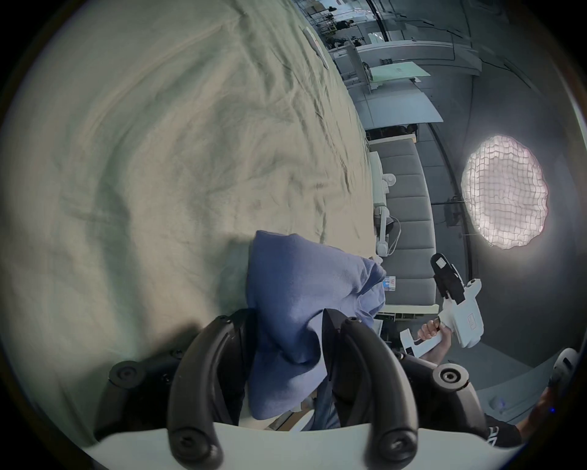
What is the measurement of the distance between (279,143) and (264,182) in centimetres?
4.2

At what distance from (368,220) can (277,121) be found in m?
0.562

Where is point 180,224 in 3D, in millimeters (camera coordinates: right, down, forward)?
(-51, -5, 68)

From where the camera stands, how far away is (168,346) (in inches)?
2.25

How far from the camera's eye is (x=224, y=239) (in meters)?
0.091

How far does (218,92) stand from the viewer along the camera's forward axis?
0.244 ft

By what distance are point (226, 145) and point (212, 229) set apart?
0.048 metres

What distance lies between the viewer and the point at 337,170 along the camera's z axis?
0.277 metres

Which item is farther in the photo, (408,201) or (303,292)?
(408,201)

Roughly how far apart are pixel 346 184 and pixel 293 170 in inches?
8.61

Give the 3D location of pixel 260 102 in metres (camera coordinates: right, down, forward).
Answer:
(-0.026, -0.104, 0.108)

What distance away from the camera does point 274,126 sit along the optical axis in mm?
124

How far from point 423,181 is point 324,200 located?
1055 mm

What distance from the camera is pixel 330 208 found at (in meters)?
0.228

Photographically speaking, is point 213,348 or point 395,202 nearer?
point 213,348

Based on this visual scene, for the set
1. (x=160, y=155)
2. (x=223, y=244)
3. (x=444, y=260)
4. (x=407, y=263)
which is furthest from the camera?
(x=407, y=263)

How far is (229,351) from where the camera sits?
69 mm

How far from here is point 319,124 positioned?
0.219 meters

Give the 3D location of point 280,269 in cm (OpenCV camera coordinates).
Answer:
(-0.8, 2.1, 10.5)

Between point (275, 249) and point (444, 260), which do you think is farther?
point (444, 260)

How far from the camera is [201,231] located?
7.8 cm

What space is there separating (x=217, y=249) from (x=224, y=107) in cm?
8.4

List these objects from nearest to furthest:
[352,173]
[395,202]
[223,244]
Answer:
[223,244] → [352,173] → [395,202]
